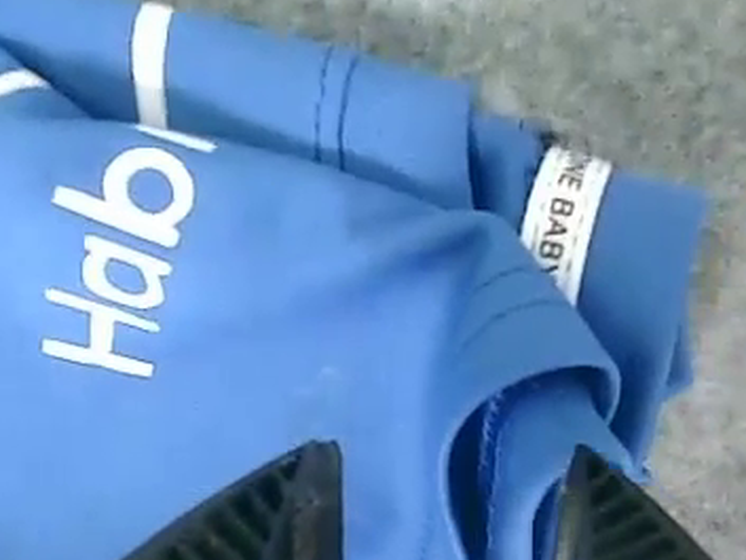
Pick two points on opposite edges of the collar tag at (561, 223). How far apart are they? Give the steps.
Real span ≈ 1.2 cm
Edge pixels: (524, 214), (591, 231)
Span in pixels = √((591 − 524)² + (231 − 214)²) = 69 px
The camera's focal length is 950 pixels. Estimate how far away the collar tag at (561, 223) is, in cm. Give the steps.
Distance = focal length × real span / span in pixels = 950 × 1.2 / 69 = 16.5 cm
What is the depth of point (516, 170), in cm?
16.5
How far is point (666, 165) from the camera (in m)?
0.176
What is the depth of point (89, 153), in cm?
14.7
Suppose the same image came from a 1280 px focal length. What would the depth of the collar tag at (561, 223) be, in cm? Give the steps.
Distance = focal length × real span / span in pixels = 1280 × 1.2 / 69 = 22.3 cm
